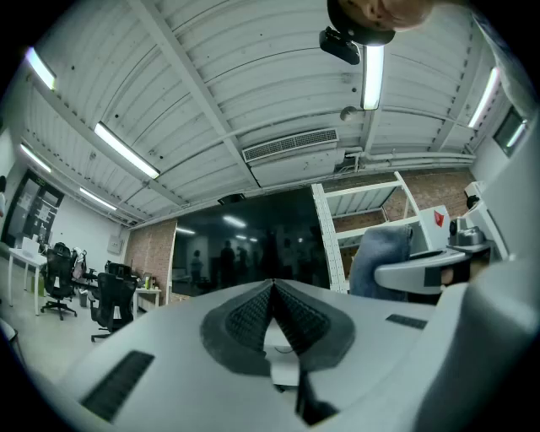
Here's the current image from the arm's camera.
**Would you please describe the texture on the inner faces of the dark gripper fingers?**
The inner faces of the dark gripper fingers have a ridged, grid-like texture.

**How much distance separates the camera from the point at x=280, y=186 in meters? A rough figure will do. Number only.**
2.2

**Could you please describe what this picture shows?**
A fisheye view from a gripper with two dark fingers shows a workspace with a white ceiling, strip lights, a large dark screen, office chairs and desks on the left, and robotic equipment on the right.

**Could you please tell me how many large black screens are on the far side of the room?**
There is one large black screen on the far side of the room.

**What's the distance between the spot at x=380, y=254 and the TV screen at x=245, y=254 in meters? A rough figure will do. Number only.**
0.8

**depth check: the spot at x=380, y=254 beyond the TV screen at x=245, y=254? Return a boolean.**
false

